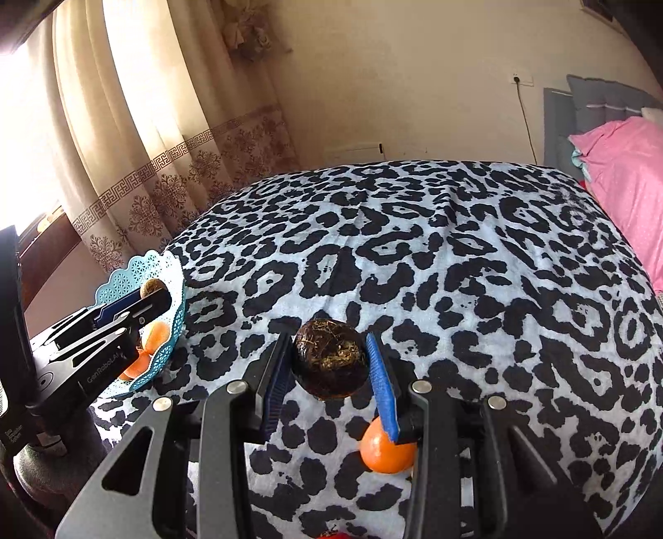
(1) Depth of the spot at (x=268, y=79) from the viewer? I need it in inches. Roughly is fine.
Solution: approx. 48 in
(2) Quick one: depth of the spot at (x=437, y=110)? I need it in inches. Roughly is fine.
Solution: approx. 45 in
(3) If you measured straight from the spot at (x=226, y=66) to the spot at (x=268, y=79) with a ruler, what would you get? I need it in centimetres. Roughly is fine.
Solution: approx. 39 cm
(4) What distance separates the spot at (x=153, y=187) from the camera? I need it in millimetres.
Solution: approx. 629 mm
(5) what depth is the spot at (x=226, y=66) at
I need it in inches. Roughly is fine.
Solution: approx. 34 in
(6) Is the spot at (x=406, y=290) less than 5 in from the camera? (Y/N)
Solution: N
